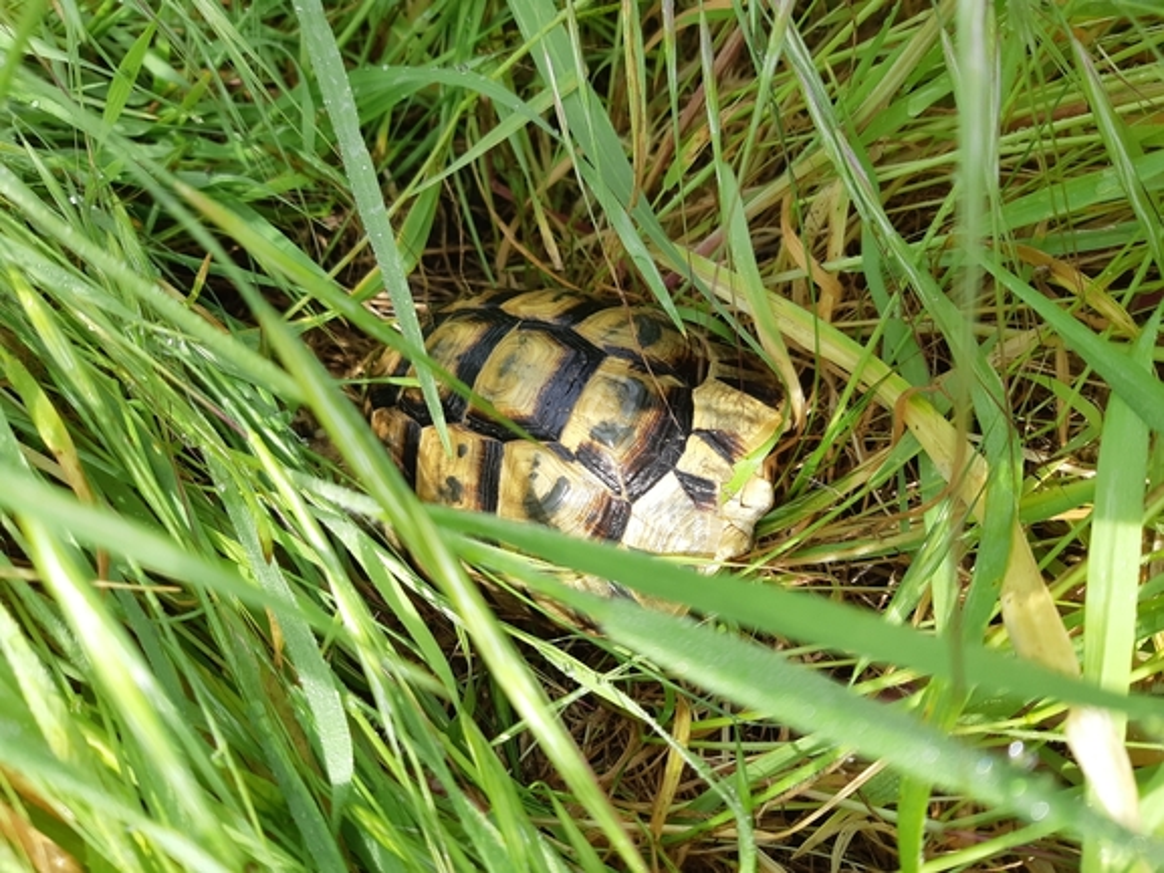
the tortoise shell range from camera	50 centimetres
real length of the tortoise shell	15 centimetres
